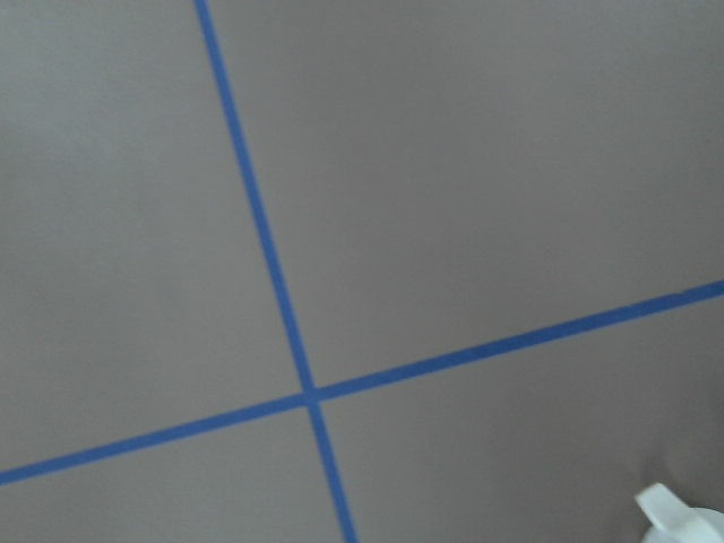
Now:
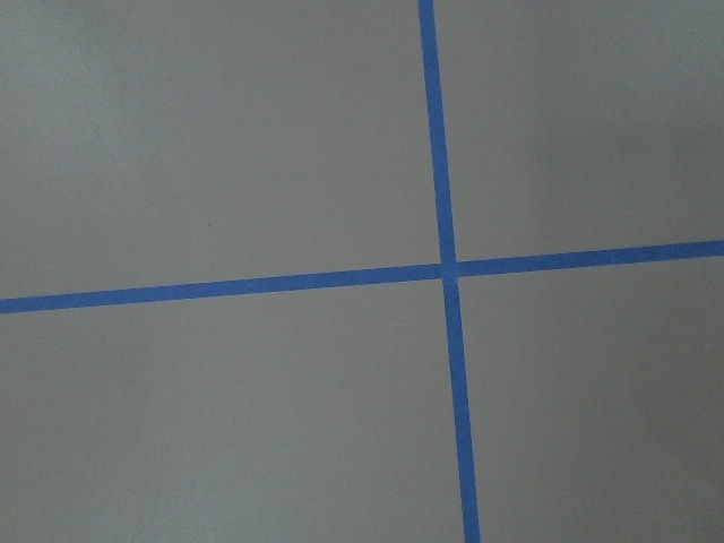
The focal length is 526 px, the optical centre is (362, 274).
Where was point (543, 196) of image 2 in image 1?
[377, 318]
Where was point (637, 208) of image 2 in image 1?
[459, 314]
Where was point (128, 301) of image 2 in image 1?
[48, 470]
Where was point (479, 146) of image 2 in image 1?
[315, 284]
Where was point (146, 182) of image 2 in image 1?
[45, 365]
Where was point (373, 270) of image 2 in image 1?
[247, 408]
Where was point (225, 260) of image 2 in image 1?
[122, 421]
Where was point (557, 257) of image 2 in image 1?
[399, 369]
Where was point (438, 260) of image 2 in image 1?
[300, 390]
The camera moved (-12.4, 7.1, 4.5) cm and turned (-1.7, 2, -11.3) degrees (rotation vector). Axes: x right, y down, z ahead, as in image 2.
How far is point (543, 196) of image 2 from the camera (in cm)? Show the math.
In image 1: (377, 318)
Lens distortion: small
Without the rotation = (377, 318) rotated by (1.7, -2, 11.3) degrees = (351, 303)
Disparity in x = 351 − 543 = -192 px
Pixels from centre = 351 − 362 = -11 px
Depth = (focal length × move right − pixels from centre × move ahead) / disparity = (526 × (-12.4) − (-11) × 4.5) / (-192) = (-6522.4 − (-49.5)) / (-192) = -6472.9 / (-192) = 33.7 cm
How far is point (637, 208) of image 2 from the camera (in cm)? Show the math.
In image 1: (459, 314)
Lens distortion: small
Without the rotation = (459, 314) rotated by (1.7, -2, 11.3) degrees = (432, 315)
Disparity in x = 432 − 637 = -205 px
Pixels from centre = 432 − 362 = 70 px
Depth = (focal length × move right − pixels from centre × move ahead) / disparity = (526 × (-12.4) − 70 × 4.5) / (-205) = (-6522.4 − 315) / (-205) = -6837.4 / (-205) = 33.4 cm
